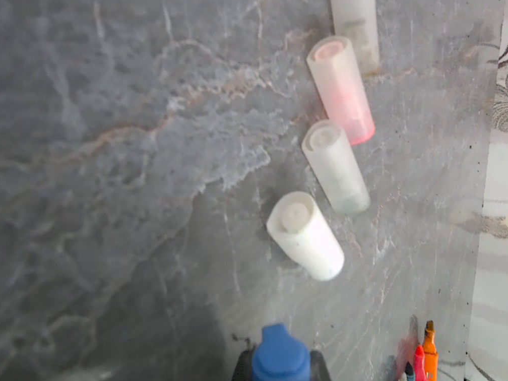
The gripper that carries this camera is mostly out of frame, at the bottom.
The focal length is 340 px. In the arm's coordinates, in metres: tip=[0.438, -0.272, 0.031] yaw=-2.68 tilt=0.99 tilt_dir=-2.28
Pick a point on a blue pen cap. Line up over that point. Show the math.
Blue pen cap: at (279, 378)
Going straight down, the gripper lands at: (243, 346)
Offset right in the picture ≈ -0.019 m (measured parallel to the ground, though from here the point appears right of the landing spot)
Offset up in the picture ≈ 0.014 m (measured parallel to the ground, though from here the point appears below the landing spot)
Picture right, in the arm's axes = (cos(yaw), sin(yaw)) = (cos(-2.68), sin(-2.68)) = (-0.895, -0.445)
Picture up, in the arm's axes = (-sin(yaw), cos(yaw)) = (0.445, -0.895)
Move = offset right × picture right + offset up × picture up = -0.019 × (-0.895, -0.445) + 0.014 × (0.445, -0.895) = (0.023, -0.004) m
New position = tip + move = (0.438, -0.272) + (0.023, -0.004) = (0.461, -0.276) m
Distance to move = √(0.023² + (-0.004)²) = 0.023 m
Lined up to begin with (within 0.02 m)? 0.023 ≥ 0.02, so no
